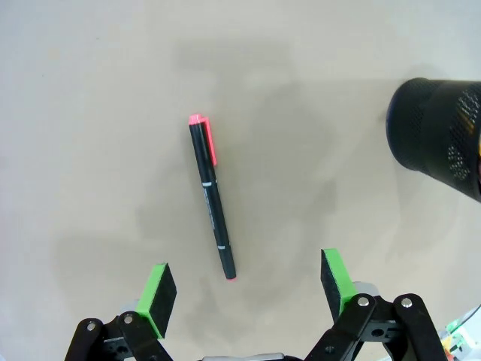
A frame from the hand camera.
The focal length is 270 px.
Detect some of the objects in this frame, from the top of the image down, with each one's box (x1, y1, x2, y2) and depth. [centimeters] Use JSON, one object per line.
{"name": "black mesh pen holder", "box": [386, 78, 481, 201], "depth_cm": 14.4}
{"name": "black and pink marker", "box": [189, 114, 236, 281], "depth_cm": 18.0}

